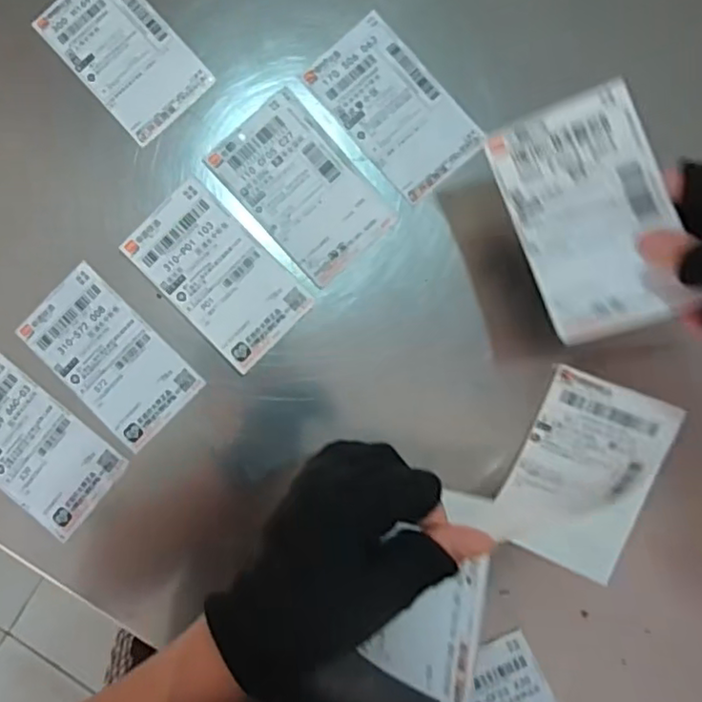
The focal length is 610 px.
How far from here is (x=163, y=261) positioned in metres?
0.42

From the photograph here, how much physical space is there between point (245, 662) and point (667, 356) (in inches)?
14.64

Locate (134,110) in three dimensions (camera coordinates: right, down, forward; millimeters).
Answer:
(-163, -181, 411)

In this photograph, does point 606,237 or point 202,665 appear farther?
point 606,237

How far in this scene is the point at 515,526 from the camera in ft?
1.54

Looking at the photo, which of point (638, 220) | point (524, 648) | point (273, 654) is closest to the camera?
point (273, 654)

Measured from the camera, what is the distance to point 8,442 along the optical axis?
41.9 cm

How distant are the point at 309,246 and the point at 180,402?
0.15 metres

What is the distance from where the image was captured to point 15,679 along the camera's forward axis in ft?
3.84

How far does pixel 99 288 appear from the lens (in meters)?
0.42

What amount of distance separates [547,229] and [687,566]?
283mm

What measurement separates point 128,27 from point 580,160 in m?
0.32

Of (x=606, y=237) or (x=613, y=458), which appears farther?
(x=613, y=458)

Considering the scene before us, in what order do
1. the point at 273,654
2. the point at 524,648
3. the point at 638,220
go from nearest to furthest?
the point at 273,654
the point at 638,220
the point at 524,648

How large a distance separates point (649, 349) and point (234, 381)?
352 millimetres

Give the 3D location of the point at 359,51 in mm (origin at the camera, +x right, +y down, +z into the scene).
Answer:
(0, -227, 445)

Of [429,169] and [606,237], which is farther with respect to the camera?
[429,169]

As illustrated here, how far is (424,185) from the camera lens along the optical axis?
1.532 feet

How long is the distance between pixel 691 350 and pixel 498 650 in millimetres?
255

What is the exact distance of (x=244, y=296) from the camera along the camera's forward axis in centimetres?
43.7

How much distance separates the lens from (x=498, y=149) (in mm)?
390

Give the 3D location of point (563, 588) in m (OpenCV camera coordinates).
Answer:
(0.139, 0.166, 0.512)

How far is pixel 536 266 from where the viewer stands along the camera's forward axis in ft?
1.33
